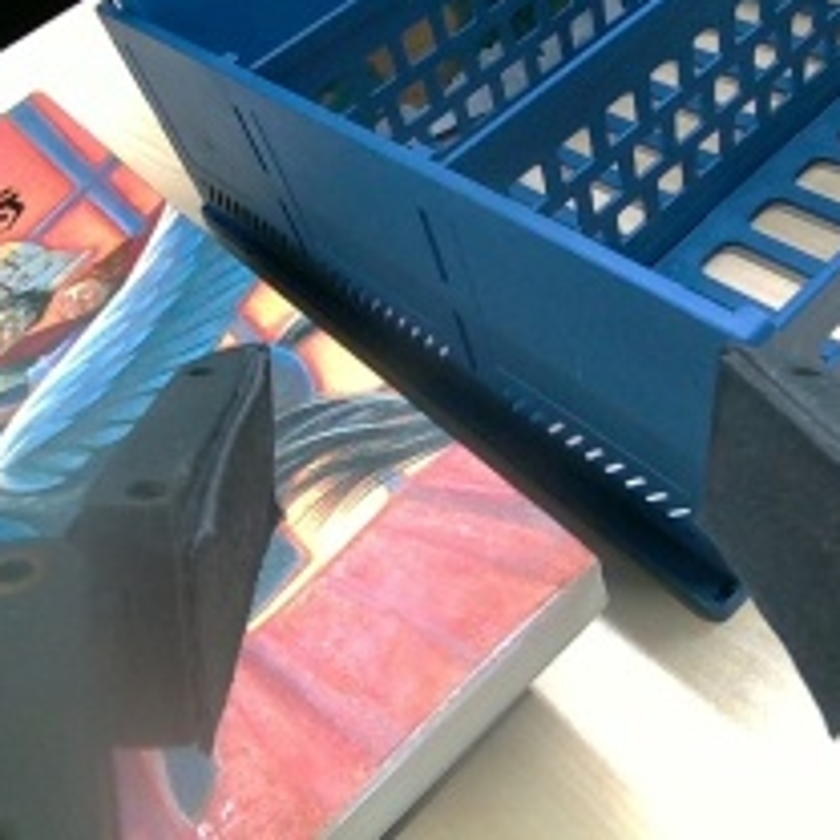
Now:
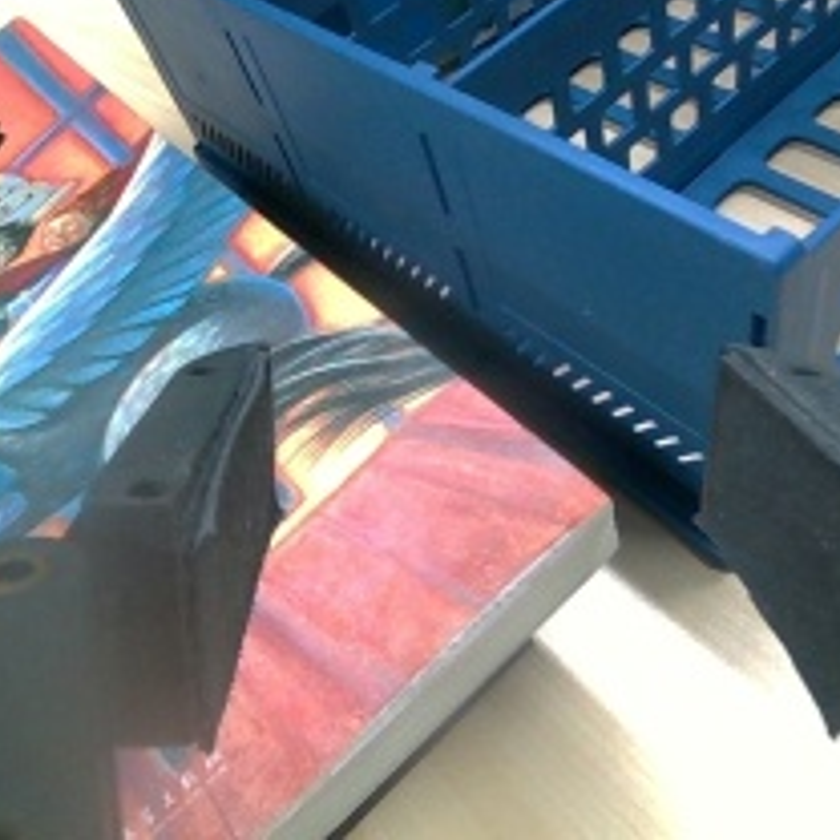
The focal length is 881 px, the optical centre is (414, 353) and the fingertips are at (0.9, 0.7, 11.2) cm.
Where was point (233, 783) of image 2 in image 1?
[246, 832]
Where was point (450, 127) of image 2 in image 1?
[445, 203]
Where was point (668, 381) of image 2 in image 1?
[656, 442]
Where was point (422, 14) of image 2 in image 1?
[419, 84]
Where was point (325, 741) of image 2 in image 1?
[332, 791]
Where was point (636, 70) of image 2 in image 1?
[625, 139]
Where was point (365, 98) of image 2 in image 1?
[365, 173]
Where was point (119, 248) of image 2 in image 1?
[133, 315]
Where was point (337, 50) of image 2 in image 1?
[339, 131]
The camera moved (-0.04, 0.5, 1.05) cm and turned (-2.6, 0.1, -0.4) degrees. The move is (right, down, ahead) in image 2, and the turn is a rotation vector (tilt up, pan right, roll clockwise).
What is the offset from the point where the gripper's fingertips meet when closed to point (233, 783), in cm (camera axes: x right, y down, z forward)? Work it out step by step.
In image 1: (246, 832)
Lens distortion: small
Corrected for the turn = (246, 832) rotated by (2.6, -0.1, 0.4) degrees = (245, 780)
Disparity in x = 245 − 233 = 12 px
Pixels from centre = 245 − 414 = -169 px
Depth = (focal length × move right − pixels from centre × move ahead) ÷ disparity = (881 × (-0.04) − (-169) × 1.05) ÷ 12 = (-35.24 − (-177.45)) ÷ 12 = 142.21 ÷ 12 = 11.9 cm
Right of the camera = (x − centre x) × depth ÷ focal length = (233 − 414) × 11.9 ÷ 881 = -2.4 cm
Down from the camera = (y − centre y) × depth ÷ focal length = (783 − 353) × 11.9 ÷ 881 = 5.8 cm
Offset = (right, down, depth) − fingertips = (-2.4, 5.8, 11.9) − (0.9, 0.7, 11.2) = (-3.3, 5.1, 0.7) cm
Would closing now pinch that exact spot? no
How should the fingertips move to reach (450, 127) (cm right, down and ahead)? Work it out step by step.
In image 1: (445, 203)
Lens distortion: small
Corrected for the turn = (445, 203) rotated by (2.6, -0.1, 0.4) degrees = (445, 162)
Disparity in y = 162 − 127 = 35 px
Pixels from centre = 162 − 353 = -191 px
Depth = (focal length × move down − pixels from centre × move ahead) ÷ disparity = (881 × 0.5 − (-191) × 1.05) ÷ 35 = (440.5 − (-200.55)) ÷ 35 = 641.05 ÷ 35 = 18.3 cm
Right of the camera = (x − centre x) × depth ÷ focal length = (450 − 414) × 18.3 ÷ 881 = 0.7 cm
Down from the camera = (y − centre y) × depth ÷ focal length = (127 − 353) × 18.3 ÷ 881 = -4.7 cm
Offset = (right, down, depth) − fingertips = (0.7, -4.7, 18.3) − (0.9, 0.7, 11.2) = (-0.2, -5.4, 7.1) cm
Would closing now pinch that exact spot? no
